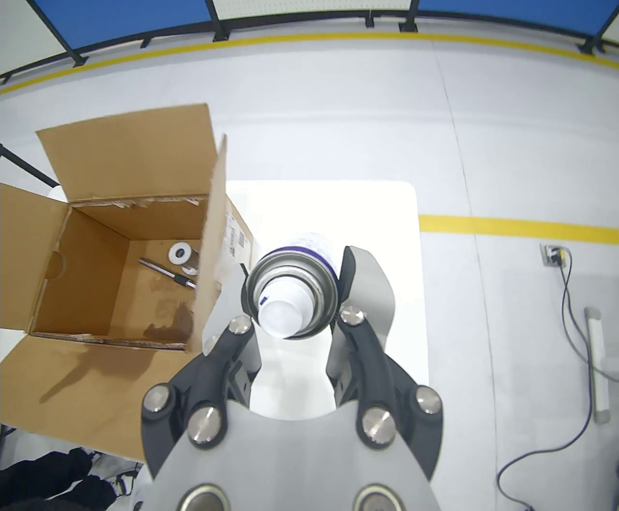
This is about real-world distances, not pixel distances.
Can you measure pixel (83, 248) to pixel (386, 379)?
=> approximately 569 mm
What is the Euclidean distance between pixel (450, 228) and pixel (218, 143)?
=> approximately 1419 mm
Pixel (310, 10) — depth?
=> approximately 1627 mm
